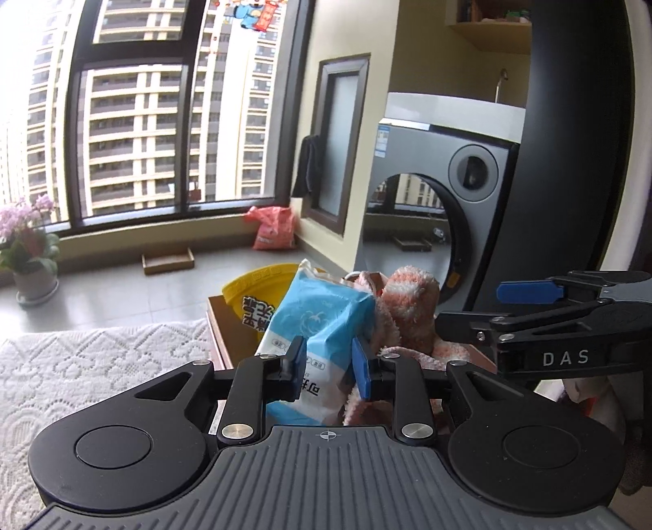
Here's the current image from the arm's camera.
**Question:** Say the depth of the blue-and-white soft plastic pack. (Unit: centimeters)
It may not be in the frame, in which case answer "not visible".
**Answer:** 18.1

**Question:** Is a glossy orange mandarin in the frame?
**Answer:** nope

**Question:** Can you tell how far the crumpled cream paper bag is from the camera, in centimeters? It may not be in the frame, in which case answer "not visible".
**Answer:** not visible

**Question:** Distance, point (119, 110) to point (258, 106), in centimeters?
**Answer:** 87.0

